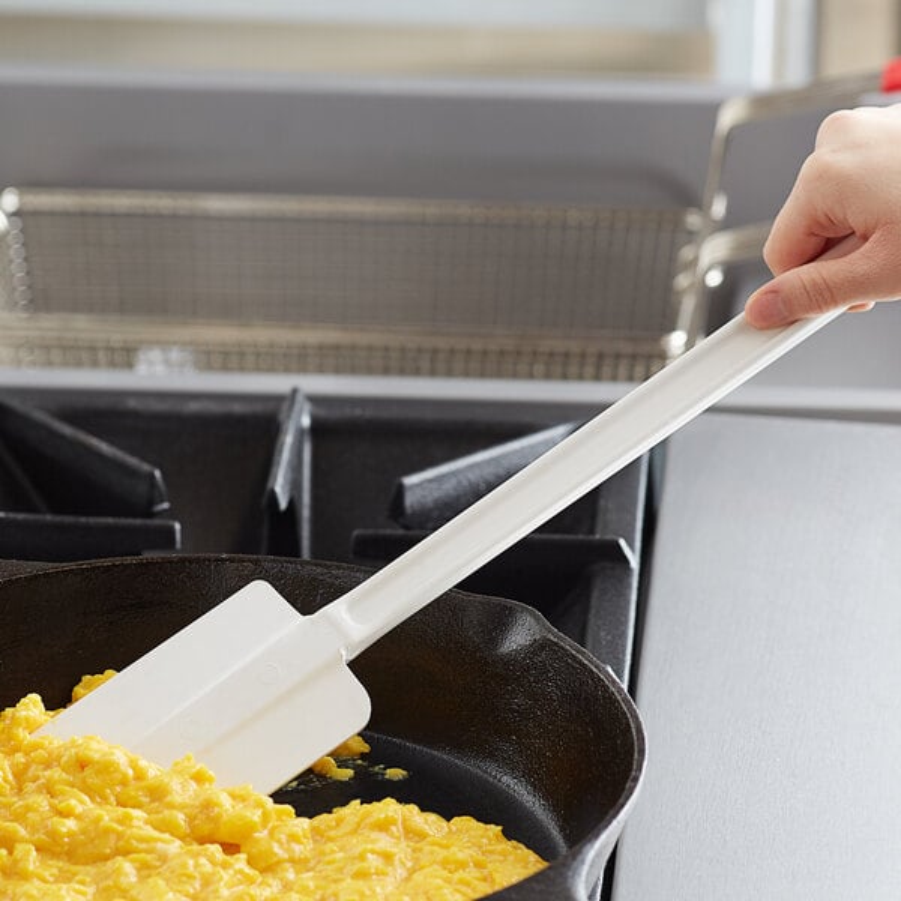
Prompt: What would you say the width of the spatula blade is?
A) 14.4 centimetres
B) 7.2 centimetres
Response: B

Prompt: how big is the spatula blade lengthwise
A) 26.1 centimetres
B) 6.3 centimetres
C) 12.8 centimetres
Response: C

Prompt: Please report the distance between the lens and the spatula handle.
A) 52.7 centimetres
B) 93.8 centimetres
C) 29.6 centimetres
D) 167.0 centimetres
Response: B

Prompt: Teleop here, how wide is the spatula handle so I can set the jaws, in centimeters?
Response: 2.1 centimetres.

Prompt: The white plastic spatula — depth?
A) 93.0 centimetres
B) 134.4 centimetres
Response: A

